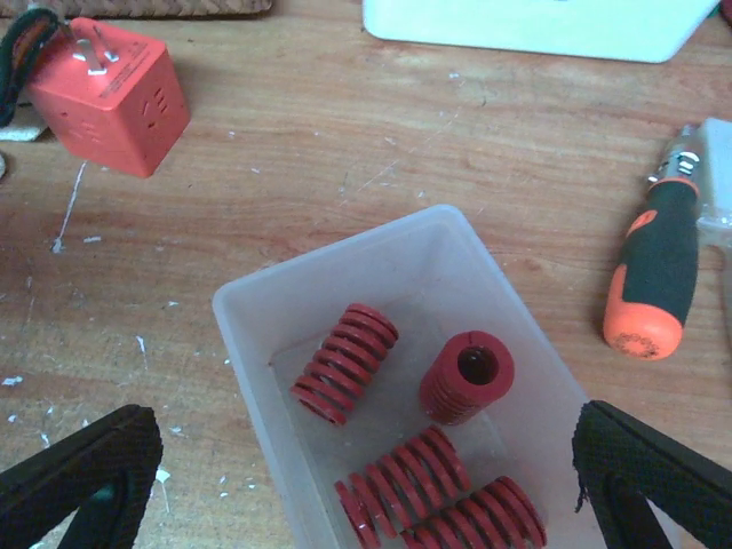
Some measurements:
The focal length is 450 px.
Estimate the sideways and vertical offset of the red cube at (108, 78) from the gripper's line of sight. Left 14.3cm, then up 5.9cm
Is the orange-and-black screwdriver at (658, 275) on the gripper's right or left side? Right
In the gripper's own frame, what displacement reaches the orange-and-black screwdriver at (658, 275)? Right 14.6cm, then down 2.9cm, then forward 12.9cm
